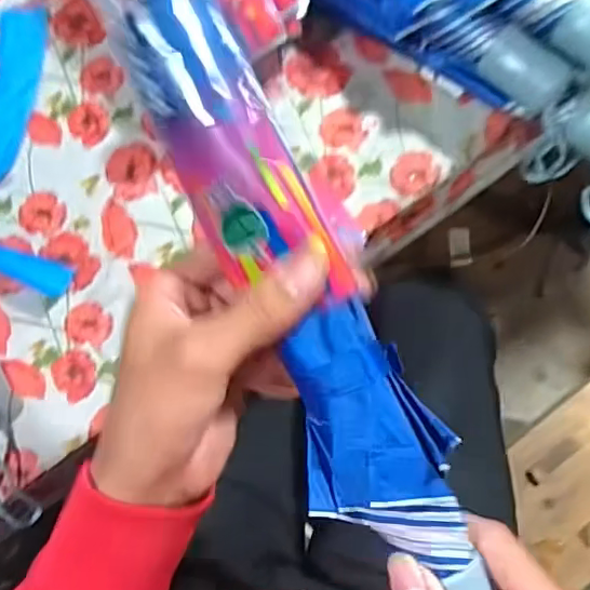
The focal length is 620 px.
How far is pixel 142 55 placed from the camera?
0.266m

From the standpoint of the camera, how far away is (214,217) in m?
0.275

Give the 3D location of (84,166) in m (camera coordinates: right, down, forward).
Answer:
(-0.182, -0.104, 0.538)

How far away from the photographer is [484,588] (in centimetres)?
27.9

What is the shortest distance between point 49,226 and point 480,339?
0.383m

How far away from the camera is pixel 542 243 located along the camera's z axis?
1.290m

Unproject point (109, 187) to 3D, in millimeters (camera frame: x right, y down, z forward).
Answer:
(-160, -86, 532)

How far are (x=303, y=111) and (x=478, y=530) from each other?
0.381 meters

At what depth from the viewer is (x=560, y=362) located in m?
1.205

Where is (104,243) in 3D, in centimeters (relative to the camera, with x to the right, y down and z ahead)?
(-16.2, -3.9, 51.6)

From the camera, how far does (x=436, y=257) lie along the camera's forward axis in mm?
1297

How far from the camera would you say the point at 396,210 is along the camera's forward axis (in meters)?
0.523

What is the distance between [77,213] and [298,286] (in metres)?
0.330

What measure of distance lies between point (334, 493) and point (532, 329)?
3.487ft

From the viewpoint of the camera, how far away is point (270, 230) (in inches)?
10.45

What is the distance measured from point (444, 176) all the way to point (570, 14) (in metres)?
0.126

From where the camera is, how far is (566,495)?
0.579m
